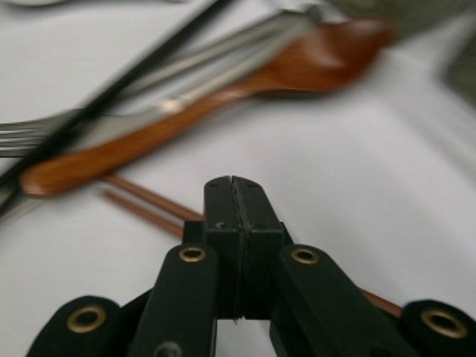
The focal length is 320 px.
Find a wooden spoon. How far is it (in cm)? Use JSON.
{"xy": [323, 61], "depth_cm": 15.1}
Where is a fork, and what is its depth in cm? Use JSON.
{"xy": [6, 139], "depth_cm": 15.0}
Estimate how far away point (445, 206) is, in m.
0.13
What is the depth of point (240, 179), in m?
0.10
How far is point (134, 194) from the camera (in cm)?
13.7
